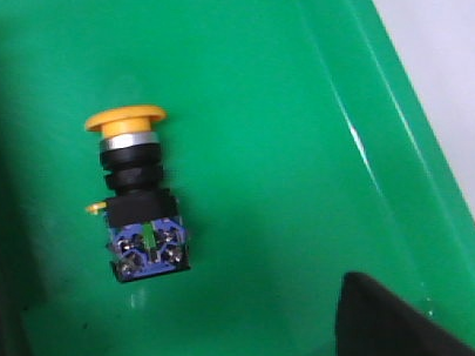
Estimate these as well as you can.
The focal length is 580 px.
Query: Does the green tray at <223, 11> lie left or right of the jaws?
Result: Right
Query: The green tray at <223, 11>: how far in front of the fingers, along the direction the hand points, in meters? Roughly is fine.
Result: 0.22 meters
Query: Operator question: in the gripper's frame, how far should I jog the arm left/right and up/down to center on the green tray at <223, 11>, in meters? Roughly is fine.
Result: Right 0.03 meters, up 0.04 meters
